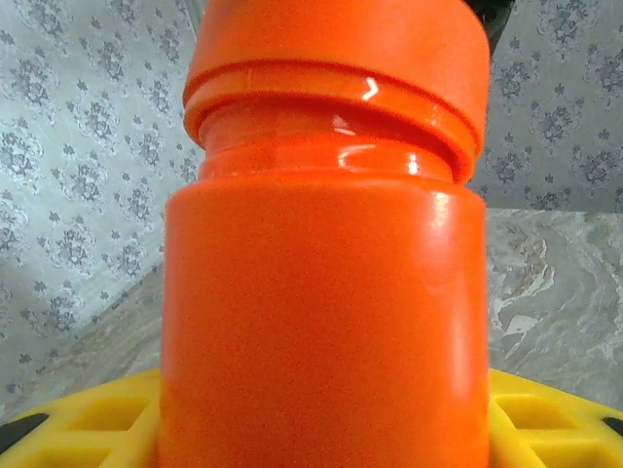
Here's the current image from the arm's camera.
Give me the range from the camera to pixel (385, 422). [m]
~0.046 meters
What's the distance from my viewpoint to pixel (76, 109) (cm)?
~49.3 centimeters
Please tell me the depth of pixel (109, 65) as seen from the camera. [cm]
~52.8 centimeters
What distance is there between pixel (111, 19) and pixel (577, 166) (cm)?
~69.2 centimeters
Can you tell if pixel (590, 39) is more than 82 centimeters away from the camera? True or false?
False
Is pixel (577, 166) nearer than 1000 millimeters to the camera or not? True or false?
True
